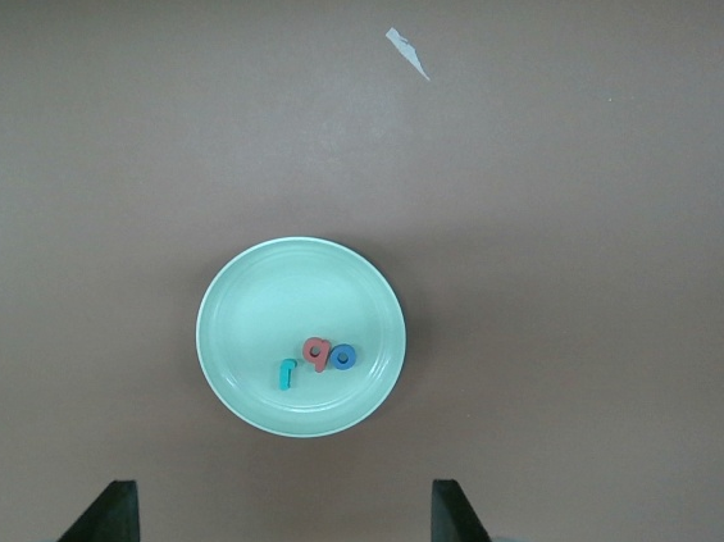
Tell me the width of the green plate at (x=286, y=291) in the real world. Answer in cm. approx. 19.7 centimeters
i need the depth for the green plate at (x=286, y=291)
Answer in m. approx. 0.477 meters
